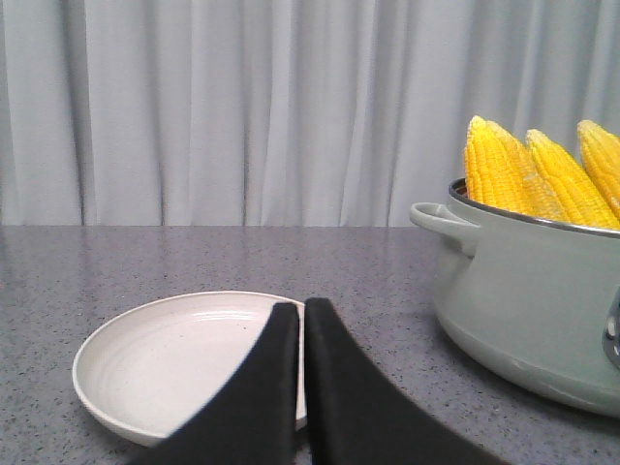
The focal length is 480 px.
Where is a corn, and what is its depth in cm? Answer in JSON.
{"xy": [584, 205], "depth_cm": 42.4}
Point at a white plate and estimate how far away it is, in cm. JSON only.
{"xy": [147, 370], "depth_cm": 35.6}
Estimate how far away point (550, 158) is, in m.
0.464
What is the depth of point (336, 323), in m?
0.104
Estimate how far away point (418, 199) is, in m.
0.799
